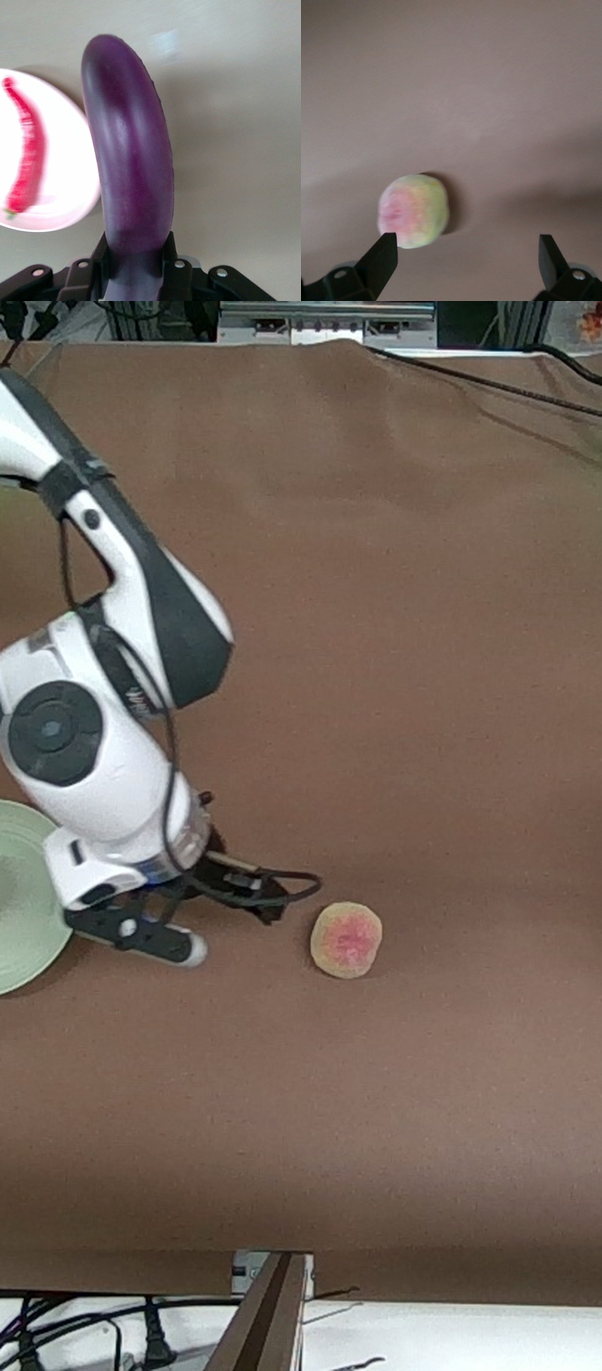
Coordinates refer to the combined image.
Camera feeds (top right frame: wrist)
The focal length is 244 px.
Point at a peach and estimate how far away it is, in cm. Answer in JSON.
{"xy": [414, 210], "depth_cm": 23.9}
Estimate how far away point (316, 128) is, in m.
0.336
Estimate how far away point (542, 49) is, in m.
0.249
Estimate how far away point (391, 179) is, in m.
0.314
